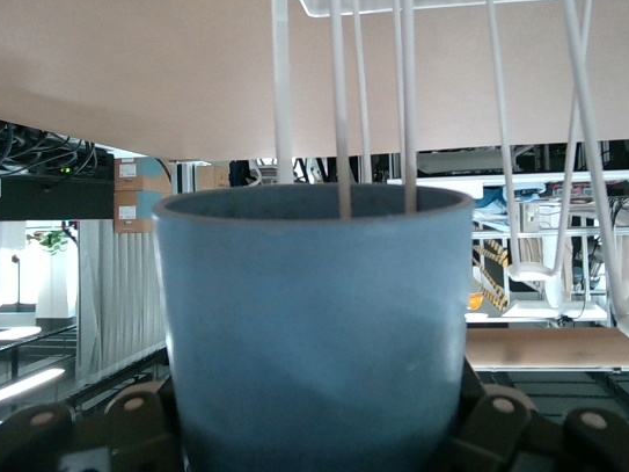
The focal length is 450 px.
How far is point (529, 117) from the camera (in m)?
0.576
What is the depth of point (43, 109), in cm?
46.7
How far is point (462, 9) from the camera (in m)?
0.271
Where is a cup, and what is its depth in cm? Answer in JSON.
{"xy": [314, 322], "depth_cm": 7.8}
